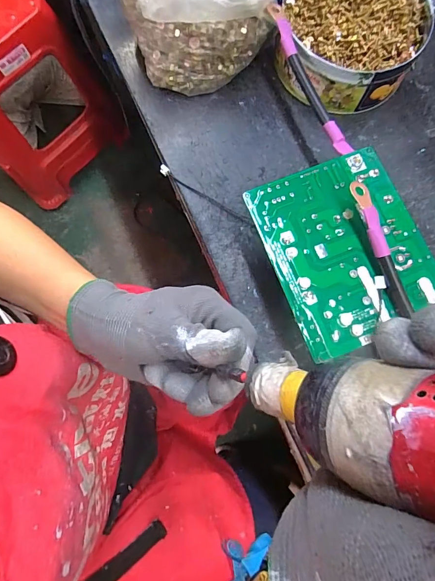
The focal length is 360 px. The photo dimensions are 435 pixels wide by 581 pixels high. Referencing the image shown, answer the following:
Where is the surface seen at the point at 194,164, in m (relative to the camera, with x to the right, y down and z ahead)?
(-0.023, -0.136, 0.375)

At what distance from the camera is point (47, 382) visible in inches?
9.92

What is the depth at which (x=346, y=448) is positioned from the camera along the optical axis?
0.108m

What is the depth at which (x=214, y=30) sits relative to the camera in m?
0.329

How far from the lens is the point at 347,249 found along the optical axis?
0.291m

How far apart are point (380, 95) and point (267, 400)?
0.358 m

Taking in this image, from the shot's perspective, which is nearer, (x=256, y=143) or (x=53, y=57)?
(x=256, y=143)

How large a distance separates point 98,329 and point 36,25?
885mm

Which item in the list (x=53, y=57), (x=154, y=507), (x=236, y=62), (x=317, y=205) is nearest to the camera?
(x=317, y=205)

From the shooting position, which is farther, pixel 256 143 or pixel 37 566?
pixel 256 143

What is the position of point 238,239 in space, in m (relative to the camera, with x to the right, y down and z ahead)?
(0.021, -0.054, 0.364)

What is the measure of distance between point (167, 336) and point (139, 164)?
108.5 cm

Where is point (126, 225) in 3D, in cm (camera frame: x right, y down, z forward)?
(-30.1, -22.4, 119.8)

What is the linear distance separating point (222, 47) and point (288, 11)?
3.44 inches

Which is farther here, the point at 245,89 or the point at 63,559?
the point at 245,89

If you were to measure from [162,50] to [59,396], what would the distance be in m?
0.341

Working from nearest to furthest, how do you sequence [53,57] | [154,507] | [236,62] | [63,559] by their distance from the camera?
[63,559] → [236,62] → [154,507] → [53,57]

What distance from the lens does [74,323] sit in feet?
0.854

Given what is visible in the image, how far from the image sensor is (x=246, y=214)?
366 millimetres

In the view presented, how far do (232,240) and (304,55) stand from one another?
0.641 feet

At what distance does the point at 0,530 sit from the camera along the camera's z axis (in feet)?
0.642

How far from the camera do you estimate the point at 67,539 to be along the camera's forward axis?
9.32 inches

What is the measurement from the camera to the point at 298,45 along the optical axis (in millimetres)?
338
